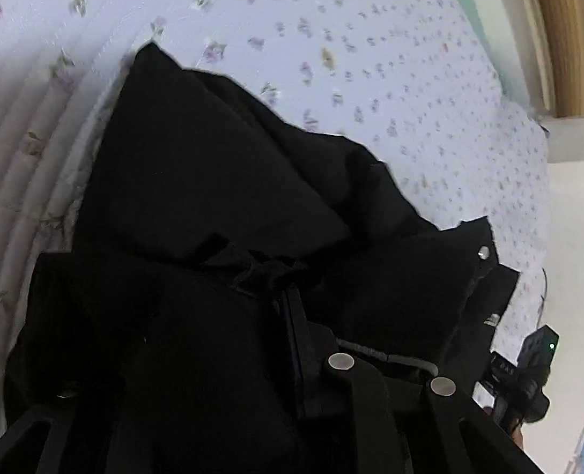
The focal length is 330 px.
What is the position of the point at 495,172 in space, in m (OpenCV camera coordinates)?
(0.470, -0.135, 0.649)

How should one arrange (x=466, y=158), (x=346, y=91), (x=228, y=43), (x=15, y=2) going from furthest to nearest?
(x=466, y=158)
(x=346, y=91)
(x=228, y=43)
(x=15, y=2)

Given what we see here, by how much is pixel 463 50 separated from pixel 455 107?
0.14m

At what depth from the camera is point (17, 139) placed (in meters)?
0.09

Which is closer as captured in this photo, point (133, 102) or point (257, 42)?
point (133, 102)

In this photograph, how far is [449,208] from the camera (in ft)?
1.49

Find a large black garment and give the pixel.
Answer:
(211, 190)

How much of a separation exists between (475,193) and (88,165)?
2.070 ft

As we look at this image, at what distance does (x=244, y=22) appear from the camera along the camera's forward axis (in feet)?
0.55

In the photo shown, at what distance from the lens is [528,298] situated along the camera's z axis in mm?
655

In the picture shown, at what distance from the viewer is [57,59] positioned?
0.10 meters

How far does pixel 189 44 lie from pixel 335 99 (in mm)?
133

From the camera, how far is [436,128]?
1.339 feet

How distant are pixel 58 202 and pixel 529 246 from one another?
883 mm

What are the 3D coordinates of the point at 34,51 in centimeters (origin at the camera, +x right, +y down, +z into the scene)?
(-10.5, -7.6, 9.0)

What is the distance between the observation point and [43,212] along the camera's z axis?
11.0 cm

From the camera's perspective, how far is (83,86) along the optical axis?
11.2cm
